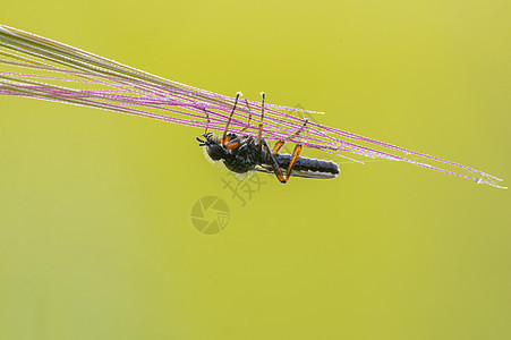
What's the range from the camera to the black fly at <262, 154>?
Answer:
2.1 inches, roughly.
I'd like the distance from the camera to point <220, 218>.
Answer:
2.4 inches or so.
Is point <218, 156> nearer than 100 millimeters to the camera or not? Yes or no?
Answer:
yes
